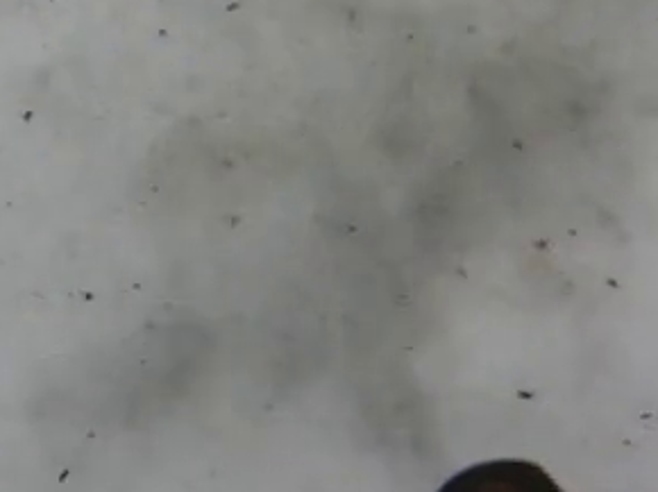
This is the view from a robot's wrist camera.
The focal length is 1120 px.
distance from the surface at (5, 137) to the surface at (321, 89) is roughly 4.9 centimetres
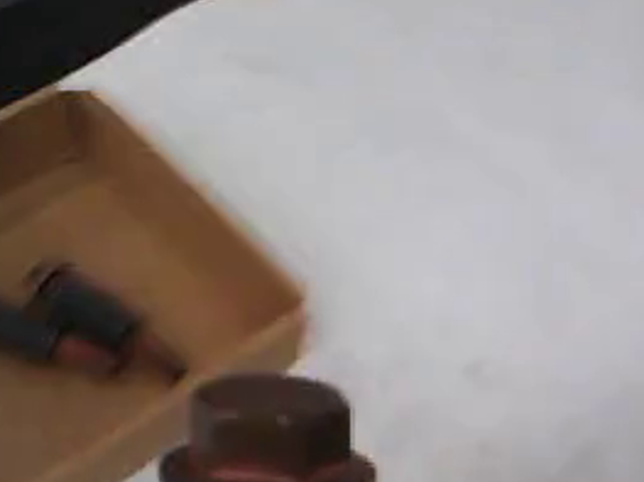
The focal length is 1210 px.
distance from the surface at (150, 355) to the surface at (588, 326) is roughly 17.6 centimetres
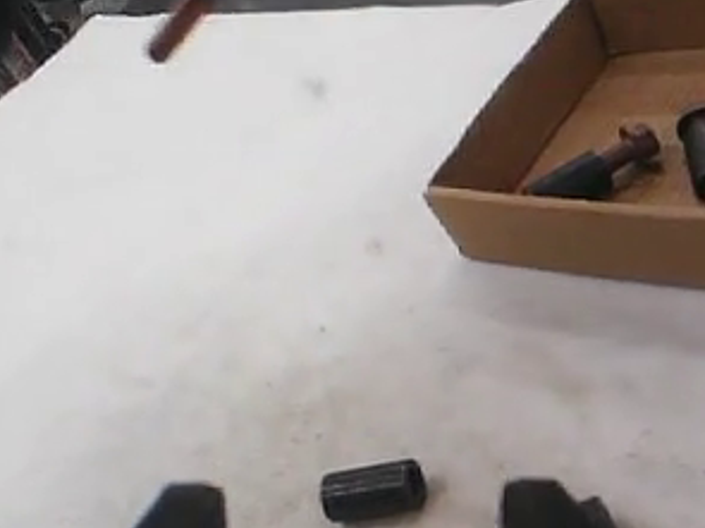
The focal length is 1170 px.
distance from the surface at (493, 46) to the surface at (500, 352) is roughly 22.7 centimetres
